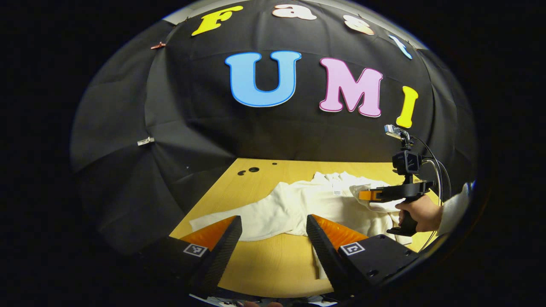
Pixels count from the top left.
**Need depth of the point at (x=299, y=158) from the camera. Answer in a sentence.**
The camera is separated from the point at (x=299, y=158) by 75.6 centimeters.

**Please determine how far apart the garment at (x=289, y=204) and the point at (x=209, y=62) are. Answer in a sentence.**
The garment at (x=289, y=204) and the point at (x=209, y=62) are 78.5 centimeters apart.

**Is the point at (x=171, y=199) nearer to the camera than the garment at (x=289, y=204), or the other way round? Answer in a sentence.**
Between the garment at (x=289, y=204) and the point at (x=171, y=199), the one more in the foreground is the garment at (x=289, y=204).

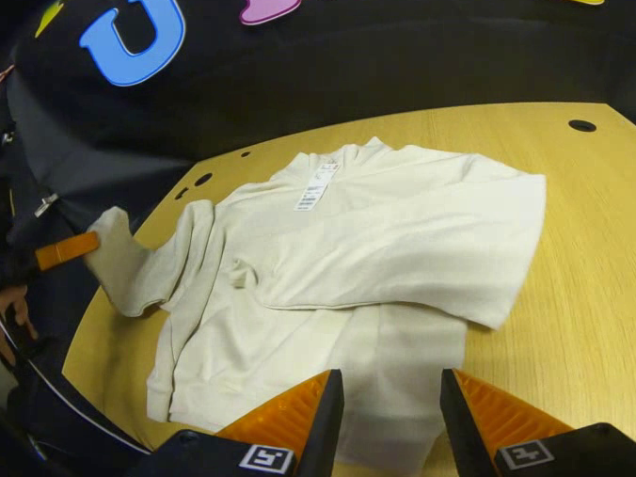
**Need depth of the cream garment at (x=309, y=310) from the camera. Answer in a sentence.**
The camera is separated from the cream garment at (x=309, y=310) by 29.0 centimeters.

**Please determine how far apart the wooden table at (x=628, y=291) and the point at (x=186, y=207) are. Answer in a sentence.**
The wooden table at (x=628, y=291) and the point at (x=186, y=207) are 65.2 centimeters apart.

**Is the wooden table at (x=628, y=291) nearer to the camera than the tag at (x=314, y=187), or the other way round? Answer in a sentence.**
Between the tag at (x=314, y=187) and the wooden table at (x=628, y=291), the one more in the foreground is the wooden table.

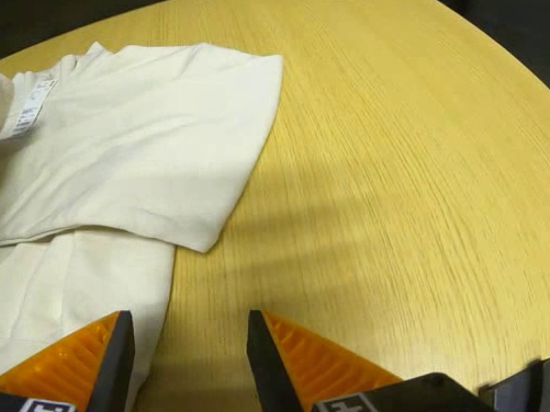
**Need depth of the point at (x=433, y=1) from the camera. Answer in a sentence.**
The camera is separated from the point at (x=433, y=1) by 38.7 centimeters.

**Please determine how far apart the point at (x=299, y=184) and the wooden table at (x=445, y=197) are. Answer in a sentence.**
The point at (x=299, y=184) and the wooden table at (x=445, y=197) are 10.5 centimeters apart.

**Is the point at (x=268, y=323) nearer to the camera than the point at (x=377, y=302), or the other way round? Answer in a sentence.**
Between the point at (x=377, y=302) and the point at (x=268, y=323), the one more in the foreground is the point at (x=268, y=323).

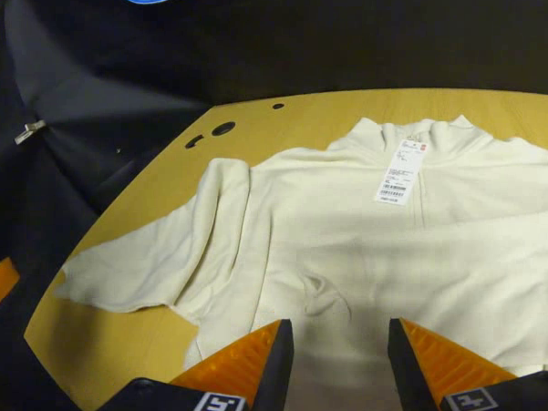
**Need depth of the point at (x=496, y=26) from the camera. Answer in a sentence.**
The camera is separated from the point at (x=496, y=26) by 26.6 centimeters.

**Please determine how far apart the point at (x=439, y=283) and the point at (x=496, y=26) are. Answer in a sentence.**
The point at (x=439, y=283) and the point at (x=496, y=26) are 43.6 centimeters apart.

**Is the point at (x=447, y=8) nearer to the camera than the point at (x=439, y=283), or the other way round? Answer in a sentence.**
Between the point at (x=439, y=283) and the point at (x=447, y=8), the one more in the foreground is the point at (x=439, y=283).

